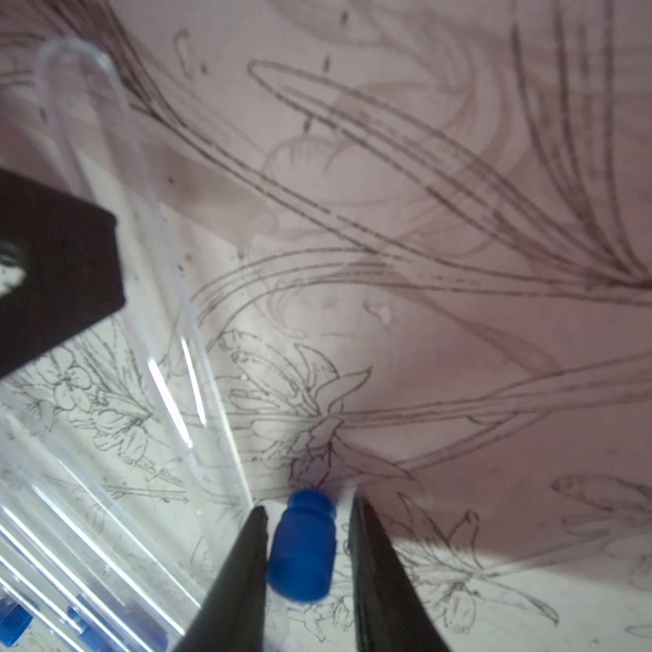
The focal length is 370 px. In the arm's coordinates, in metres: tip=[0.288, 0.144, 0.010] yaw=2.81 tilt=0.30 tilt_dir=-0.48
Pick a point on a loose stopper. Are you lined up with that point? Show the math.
Loose stopper: pixel (302, 545)
Where the gripper would land: (312, 528)
Offset right in the picture ≈ 0.001 m
Offset up in the picture ≈ 0.010 m (measured parallel to the ground, though from here the point appears below the landing spot)
Picture right, in the arm's axes = (cos(yaw), sin(yaw)) = (cos(2.81), sin(2.81)) = (-0.946, 0.326)
Picture up, in the arm's axes = (-sin(yaw), cos(yaw)) = (-0.326, -0.946)
Move = offset right × picture right + offset up × picture up = 0.001 × (-0.946, 0.326) + 0.010 × (-0.326, -0.946) = (-0.004, -0.009) m
New position = tip + move = (0.288, 0.144) + (-0.004, -0.009) = (0.284, 0.135) m
Length of the move = √((-0.004)² + (-0.009)²) = 0.010 m
Lined up (within 0.02 m)? 0.010 < 0.02, so yes
